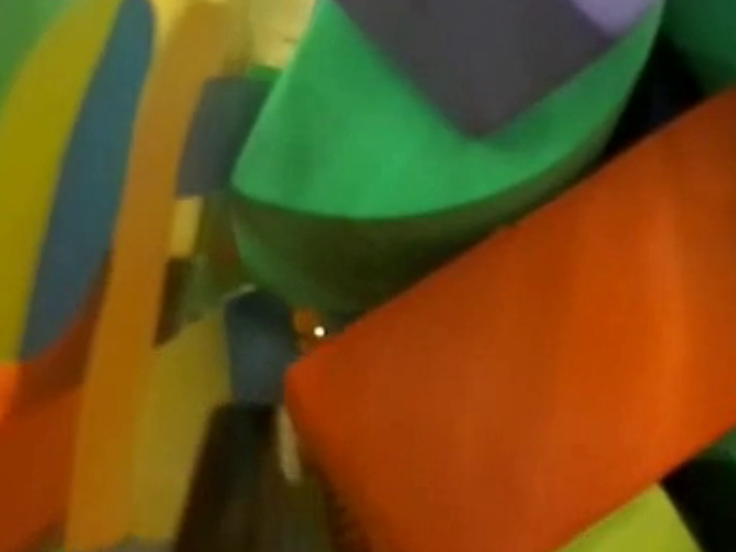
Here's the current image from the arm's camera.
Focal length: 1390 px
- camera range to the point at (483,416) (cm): 16.8
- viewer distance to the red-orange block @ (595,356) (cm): 16.8
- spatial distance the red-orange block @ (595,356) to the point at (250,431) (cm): 4.7
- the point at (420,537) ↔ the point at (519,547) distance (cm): 1.2
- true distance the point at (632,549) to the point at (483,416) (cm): 2.5
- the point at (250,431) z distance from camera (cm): 14.5
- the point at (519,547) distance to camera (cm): 16.5
